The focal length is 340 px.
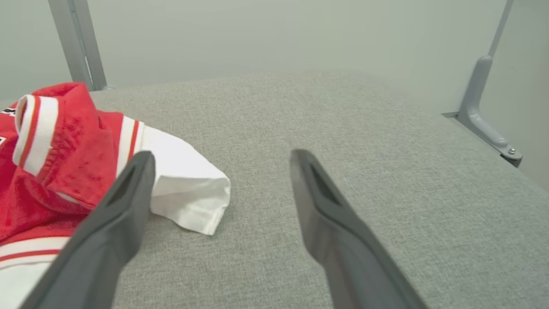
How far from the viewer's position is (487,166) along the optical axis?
1.122 ft

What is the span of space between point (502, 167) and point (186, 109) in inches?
12.35

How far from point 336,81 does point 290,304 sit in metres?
0.347

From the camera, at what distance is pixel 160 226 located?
24.2cm

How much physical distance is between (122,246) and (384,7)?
853 millimetres

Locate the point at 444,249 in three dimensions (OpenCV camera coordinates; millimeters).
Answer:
(112, 63, 257)

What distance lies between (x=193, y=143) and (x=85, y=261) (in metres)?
0.270

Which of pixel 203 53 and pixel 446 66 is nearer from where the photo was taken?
pixel 203 53

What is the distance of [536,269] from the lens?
0.251 metres

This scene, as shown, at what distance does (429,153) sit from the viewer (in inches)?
13.74

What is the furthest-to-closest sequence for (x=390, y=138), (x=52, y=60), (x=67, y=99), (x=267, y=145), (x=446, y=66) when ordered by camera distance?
(x=446, y=66) → (x=52, y=60) → (x=390, y=138) → (x=267, y=145) → (x=67, y=99)

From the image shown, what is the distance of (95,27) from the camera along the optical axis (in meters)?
0.656

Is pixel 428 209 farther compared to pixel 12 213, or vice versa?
pixel 428 209

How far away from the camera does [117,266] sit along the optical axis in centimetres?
7.4

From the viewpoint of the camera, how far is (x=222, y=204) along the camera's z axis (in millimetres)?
244

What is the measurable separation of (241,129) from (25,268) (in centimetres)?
22.6

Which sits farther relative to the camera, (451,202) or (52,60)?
(52,60)

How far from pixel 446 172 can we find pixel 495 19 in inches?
29.85

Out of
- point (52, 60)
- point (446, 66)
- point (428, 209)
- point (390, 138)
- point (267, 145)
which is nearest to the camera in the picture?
point (428, 209)

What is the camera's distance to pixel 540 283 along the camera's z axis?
9.55 inches

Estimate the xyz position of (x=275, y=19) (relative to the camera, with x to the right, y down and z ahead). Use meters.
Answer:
(0.004, -0.298, 0.751)

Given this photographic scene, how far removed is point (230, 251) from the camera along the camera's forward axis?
234 mm

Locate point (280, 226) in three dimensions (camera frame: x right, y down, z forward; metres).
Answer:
(0.003, 0.051, 0.255)
